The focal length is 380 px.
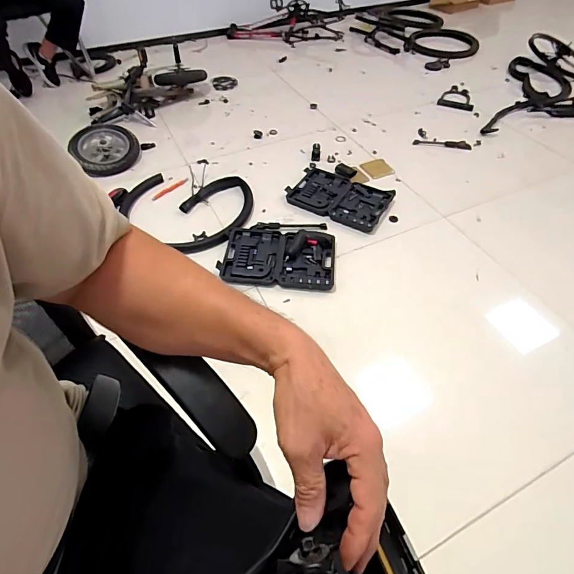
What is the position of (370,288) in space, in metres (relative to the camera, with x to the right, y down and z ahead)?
(0.273, 0.003, 1.267)

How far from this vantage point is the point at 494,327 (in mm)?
1133

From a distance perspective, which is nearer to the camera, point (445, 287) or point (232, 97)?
point (445, 287)

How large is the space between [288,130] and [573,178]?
126.6 centimetres

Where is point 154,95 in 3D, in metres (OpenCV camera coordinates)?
(-0.726, -1.046, 2.001)

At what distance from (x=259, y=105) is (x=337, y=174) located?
80.0cm

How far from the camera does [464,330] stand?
114.8 cm

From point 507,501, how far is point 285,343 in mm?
868

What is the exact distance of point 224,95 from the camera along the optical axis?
212.7 centimetres

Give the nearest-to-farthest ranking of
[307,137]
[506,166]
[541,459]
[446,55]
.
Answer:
[541,459]
[506,166]
[307,137]
[446,55]

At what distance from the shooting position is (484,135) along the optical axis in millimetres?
1791

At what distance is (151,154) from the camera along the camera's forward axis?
175.2 cm

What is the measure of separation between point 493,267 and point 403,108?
109.8 centimetres

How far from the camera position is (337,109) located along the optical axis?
6.615 ft

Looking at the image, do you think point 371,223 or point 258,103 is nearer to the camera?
point 371,223

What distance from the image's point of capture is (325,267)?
128.0 centimetres

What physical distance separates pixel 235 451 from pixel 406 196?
4.577 feet

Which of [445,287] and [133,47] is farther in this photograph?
[133,47]

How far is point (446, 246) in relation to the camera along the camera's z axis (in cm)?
137.2

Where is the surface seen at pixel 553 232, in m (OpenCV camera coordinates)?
(0.968, -0.201, 1.404)

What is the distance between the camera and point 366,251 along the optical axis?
1380mm

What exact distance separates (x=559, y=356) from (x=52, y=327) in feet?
3.977

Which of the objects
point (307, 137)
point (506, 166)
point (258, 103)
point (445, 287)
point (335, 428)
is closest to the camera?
point (335, 428)
